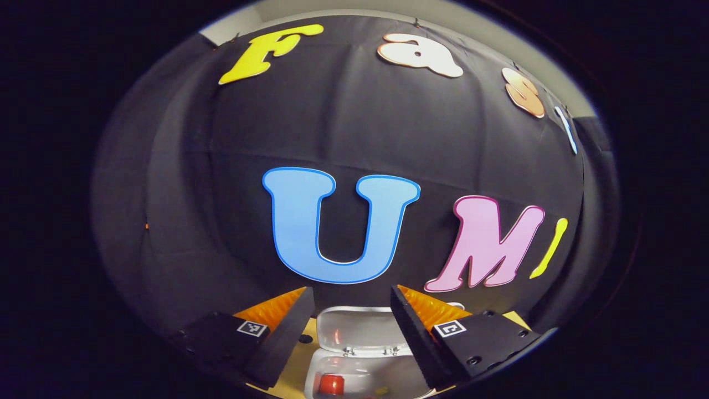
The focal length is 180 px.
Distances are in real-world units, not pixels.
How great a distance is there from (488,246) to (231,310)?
2.960 ft

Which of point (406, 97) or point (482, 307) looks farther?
point (482, 307)

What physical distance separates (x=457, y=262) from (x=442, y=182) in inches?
9.15

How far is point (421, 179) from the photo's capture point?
0.341 m

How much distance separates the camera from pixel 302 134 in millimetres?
337

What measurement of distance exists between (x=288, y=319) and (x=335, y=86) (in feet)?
1.464

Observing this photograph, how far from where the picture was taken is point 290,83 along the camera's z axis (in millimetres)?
315

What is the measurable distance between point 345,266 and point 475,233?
323 millimetres

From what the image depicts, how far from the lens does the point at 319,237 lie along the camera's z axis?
376mm

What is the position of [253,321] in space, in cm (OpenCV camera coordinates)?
(-5.9, 7.8, 6.9)

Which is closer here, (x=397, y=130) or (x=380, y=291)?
(x=397, y=130)

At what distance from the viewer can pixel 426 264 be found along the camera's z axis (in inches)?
14.87

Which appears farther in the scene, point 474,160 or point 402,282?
point 402,282

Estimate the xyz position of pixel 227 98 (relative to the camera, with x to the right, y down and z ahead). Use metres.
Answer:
(-0.356, -0.333, 0.315)

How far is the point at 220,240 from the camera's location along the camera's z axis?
0.408 metres

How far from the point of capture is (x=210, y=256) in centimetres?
40.7

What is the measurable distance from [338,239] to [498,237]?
408 mm

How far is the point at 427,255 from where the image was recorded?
373 mm

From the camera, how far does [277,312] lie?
0.280 feet

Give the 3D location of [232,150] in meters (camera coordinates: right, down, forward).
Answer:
(-0.301, -0.149, 0.348)

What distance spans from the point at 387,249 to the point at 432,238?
0.347 feet
